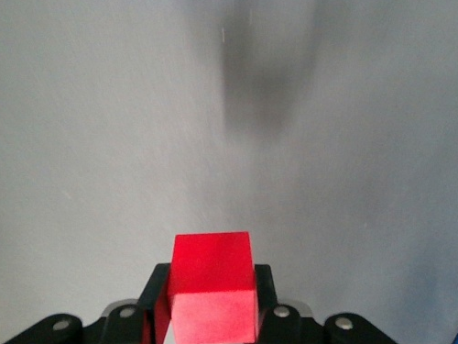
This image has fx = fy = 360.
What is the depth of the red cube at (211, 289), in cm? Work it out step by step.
Actual span ≈ 4.6 cm
Edge pixels: (209, 234), (214, 343)
Apparent span = √((214 - 209)² + (343 - 234)²) = 109 px
Distance = focal length · actual span / apparent span = 360 · 4.6 / 109 = 15.2 cm
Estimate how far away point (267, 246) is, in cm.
29.0
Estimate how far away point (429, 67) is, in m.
0.21
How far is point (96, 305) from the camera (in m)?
0.33
